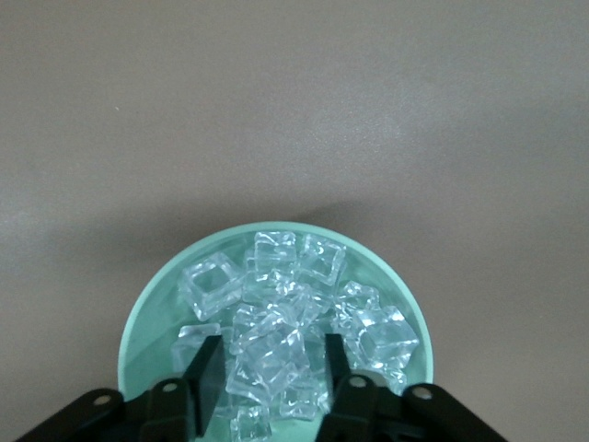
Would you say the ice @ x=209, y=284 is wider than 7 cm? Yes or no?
No
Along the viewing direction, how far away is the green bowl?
It's about 16.0 cm away.
